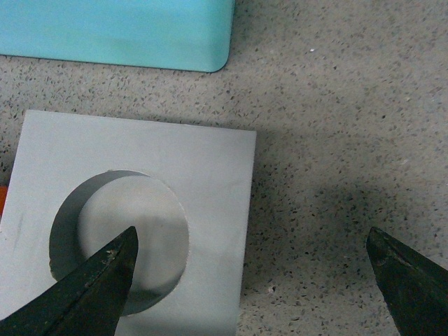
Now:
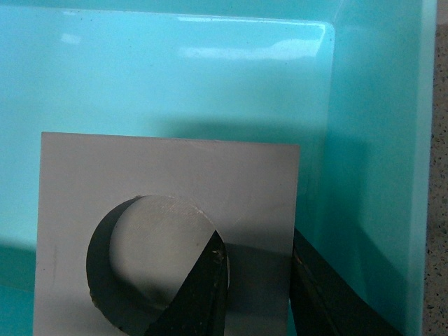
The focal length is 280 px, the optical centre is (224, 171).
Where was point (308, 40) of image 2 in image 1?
out of view
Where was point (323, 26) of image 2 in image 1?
out of view
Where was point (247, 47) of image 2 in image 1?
out of view
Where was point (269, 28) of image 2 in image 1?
out of view
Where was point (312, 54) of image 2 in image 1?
out of view
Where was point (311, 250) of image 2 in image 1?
on the gripper
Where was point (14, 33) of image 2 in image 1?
out of view
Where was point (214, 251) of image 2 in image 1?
on the gripper
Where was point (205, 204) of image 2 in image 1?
moved
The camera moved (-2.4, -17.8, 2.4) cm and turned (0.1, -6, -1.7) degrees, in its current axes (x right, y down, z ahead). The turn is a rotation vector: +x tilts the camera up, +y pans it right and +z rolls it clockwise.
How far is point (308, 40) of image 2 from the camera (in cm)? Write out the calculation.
In image 1: out of view, so can't triangulate
Depth by eye ≈ 19.3 cm
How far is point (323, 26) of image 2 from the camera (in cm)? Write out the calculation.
In image 1: out of view, so can't triangulate
Depth by eye ≈ 19.2 cm
